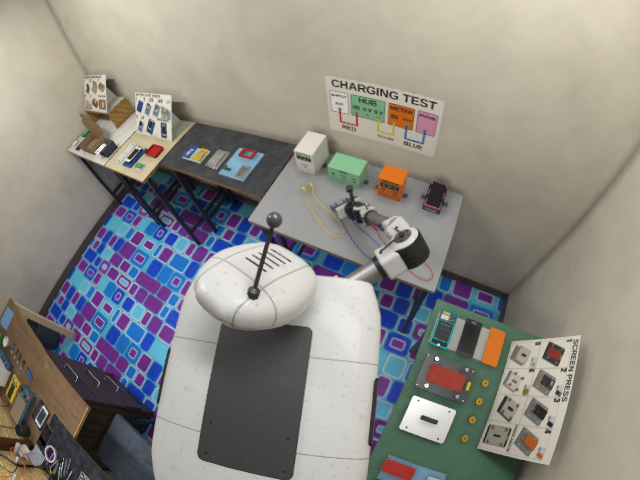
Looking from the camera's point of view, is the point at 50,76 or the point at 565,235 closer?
the point at 565,235

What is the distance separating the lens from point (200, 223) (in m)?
2.54

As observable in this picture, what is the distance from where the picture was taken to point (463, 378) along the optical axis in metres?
0.97

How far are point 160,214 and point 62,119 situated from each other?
1.26m

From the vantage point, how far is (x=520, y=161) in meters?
1.08

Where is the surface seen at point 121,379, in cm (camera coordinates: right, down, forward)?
(-147.8, 103.9, 190.4)

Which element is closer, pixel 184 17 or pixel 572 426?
pixel 572 426

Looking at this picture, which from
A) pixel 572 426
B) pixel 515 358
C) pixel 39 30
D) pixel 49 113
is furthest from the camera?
pixel 49 113

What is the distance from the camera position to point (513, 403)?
84.3cm

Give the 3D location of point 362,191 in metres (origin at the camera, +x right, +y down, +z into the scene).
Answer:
(0.195, -0.223, 1.449)

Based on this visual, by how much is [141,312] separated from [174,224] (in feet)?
2.66

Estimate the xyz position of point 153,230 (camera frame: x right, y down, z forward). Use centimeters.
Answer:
(-147.1, -8.4, 256.2)

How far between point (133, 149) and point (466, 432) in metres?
2.40

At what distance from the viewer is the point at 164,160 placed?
68.52 inches

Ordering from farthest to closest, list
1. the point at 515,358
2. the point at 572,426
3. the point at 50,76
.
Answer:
the point at 50,76 > the point at 515,358 > the point at 572,426

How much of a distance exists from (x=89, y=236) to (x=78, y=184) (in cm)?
54.8

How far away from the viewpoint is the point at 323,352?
0.56m

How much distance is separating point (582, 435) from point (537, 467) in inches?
9.08

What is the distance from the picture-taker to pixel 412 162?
4.586 ft

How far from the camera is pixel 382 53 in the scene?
1003 mm

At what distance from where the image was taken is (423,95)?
1.07m

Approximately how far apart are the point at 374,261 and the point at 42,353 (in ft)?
6.23

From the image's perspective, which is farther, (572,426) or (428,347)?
(428,347)
